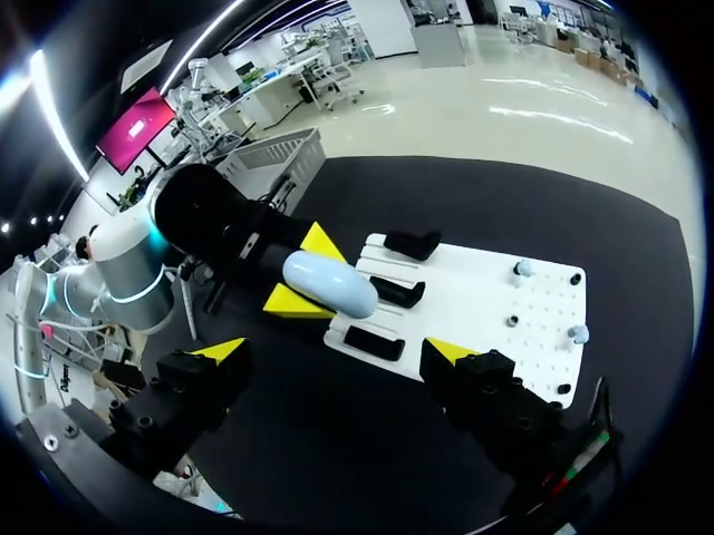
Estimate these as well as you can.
Relative to the camera, is the surface at (203, 155) nearer than the surface at (291, 330)?
[a] Yes
[b] No
b
Is it the case that the surface at (424, 97) lies farther from the camera than the surface at (436, 311)?
[a] No
[b] Yes
b
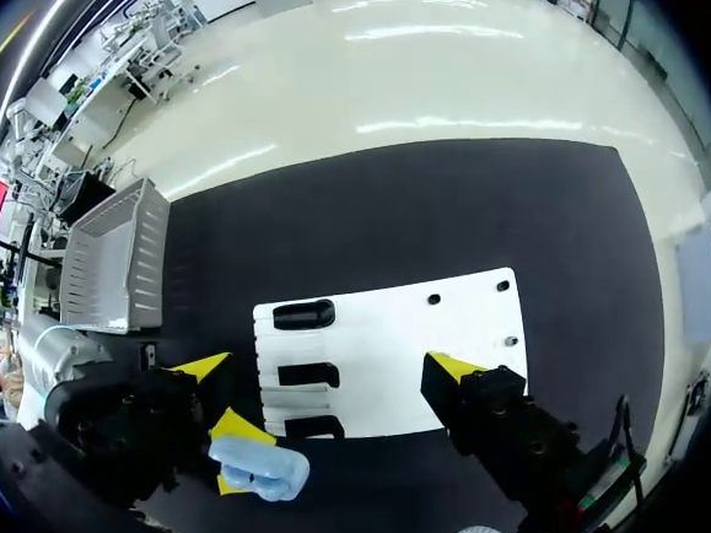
Relative to the camera, is the surface at (242, 195) nearer than the surface at (420, 402)?
[a] Yes
[b] No
b
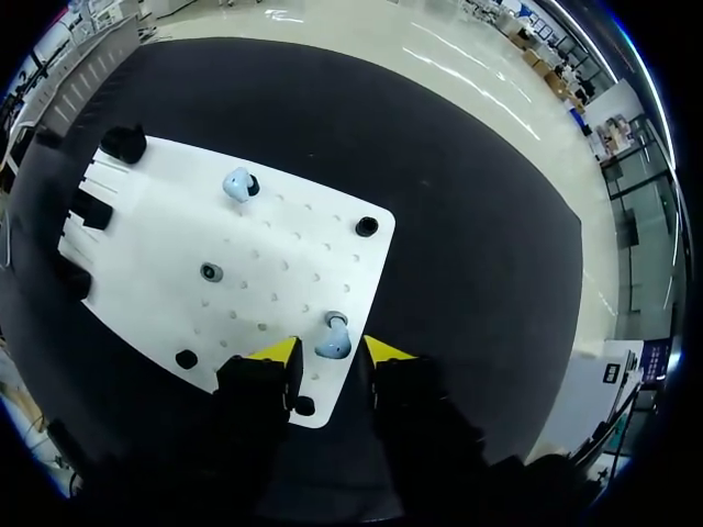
Relative to the camera, is the surface at (229, 189) nearer than the surface at (338, 211)?
[a] No
[b] Yes
b
